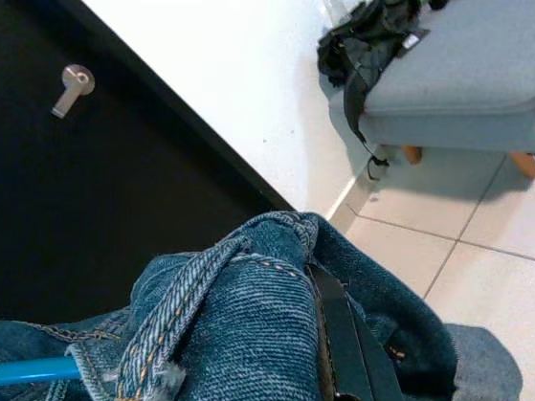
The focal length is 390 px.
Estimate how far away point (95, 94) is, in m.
0.862
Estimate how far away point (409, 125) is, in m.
0.964
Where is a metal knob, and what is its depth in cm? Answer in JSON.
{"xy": [72, 85], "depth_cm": 83.3}
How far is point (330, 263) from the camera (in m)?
0.116
